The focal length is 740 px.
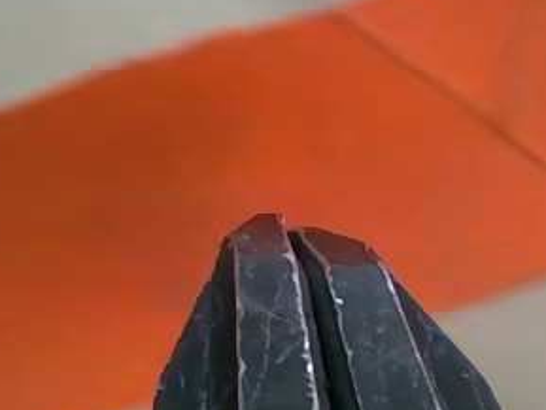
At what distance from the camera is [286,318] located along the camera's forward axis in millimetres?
71

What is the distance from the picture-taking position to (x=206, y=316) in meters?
0.07

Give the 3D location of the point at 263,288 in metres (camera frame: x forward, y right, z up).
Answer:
(0.074, -0.001, -0.008)

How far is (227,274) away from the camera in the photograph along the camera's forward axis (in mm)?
77

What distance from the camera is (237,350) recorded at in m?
0.07

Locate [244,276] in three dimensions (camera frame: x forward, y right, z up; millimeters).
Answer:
(75, -3, -7)

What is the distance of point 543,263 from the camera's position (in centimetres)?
14.0

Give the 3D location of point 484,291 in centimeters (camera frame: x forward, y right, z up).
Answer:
(13.6, 3.8, -1.6)

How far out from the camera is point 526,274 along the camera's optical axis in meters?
0.14

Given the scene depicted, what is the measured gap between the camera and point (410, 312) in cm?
7.6

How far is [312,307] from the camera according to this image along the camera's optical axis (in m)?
0.07

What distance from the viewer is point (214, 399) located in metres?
0.07
